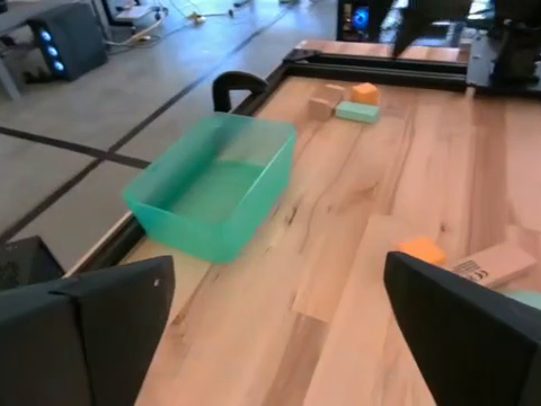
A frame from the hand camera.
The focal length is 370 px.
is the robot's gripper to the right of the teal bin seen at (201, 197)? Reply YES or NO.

YES.

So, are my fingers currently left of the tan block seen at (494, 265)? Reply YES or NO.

YES.

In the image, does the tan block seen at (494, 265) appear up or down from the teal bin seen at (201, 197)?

Down.

